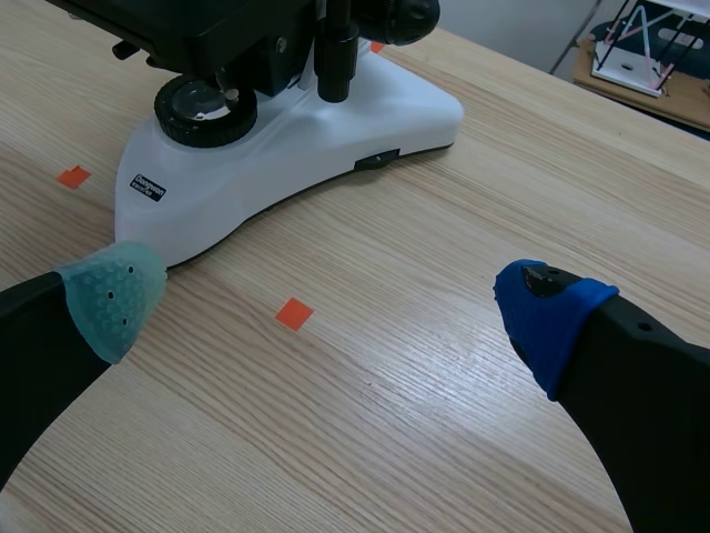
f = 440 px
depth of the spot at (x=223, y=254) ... 0.32 m.
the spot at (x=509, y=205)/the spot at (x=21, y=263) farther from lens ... The spot at (x=509, y=205).
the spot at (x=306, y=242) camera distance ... 0.34 m.
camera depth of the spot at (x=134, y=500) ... 0.24 m.
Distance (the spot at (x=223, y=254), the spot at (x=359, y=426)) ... 0.16 m.
